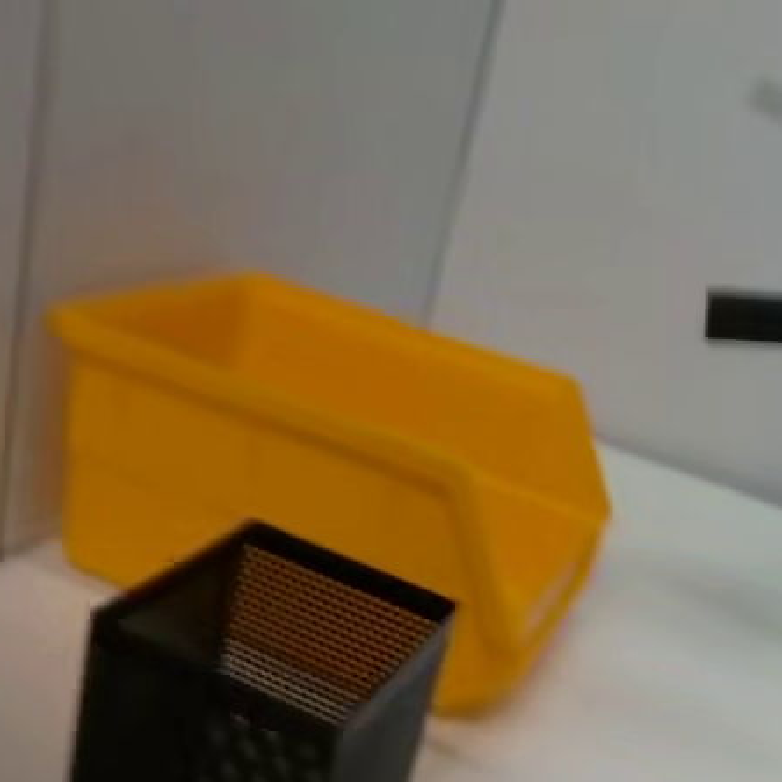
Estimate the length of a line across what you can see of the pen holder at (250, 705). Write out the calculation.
Actual span ≈ 9.4 cm
Edge pixels: (82, 673), (426, 718)
Span in the image = √((426 - 82)² + (718 - 673)²) = 347 px
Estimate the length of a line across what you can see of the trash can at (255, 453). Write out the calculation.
Actual span ≈ 24.3 cm
Edge pixels: (64, 381), (587, 578)
Span in the image = √((587 - 64)² + (578 - 381)²) = 559 px
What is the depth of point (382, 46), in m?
0.624
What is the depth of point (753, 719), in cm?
48.3
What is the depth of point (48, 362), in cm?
45.7
